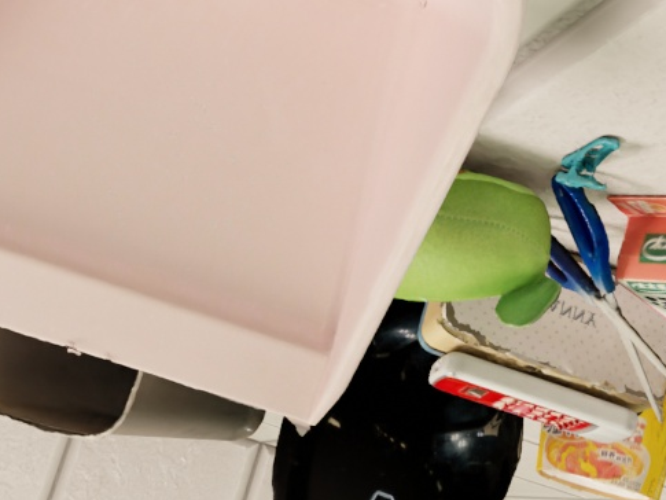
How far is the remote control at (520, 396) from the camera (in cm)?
83.5
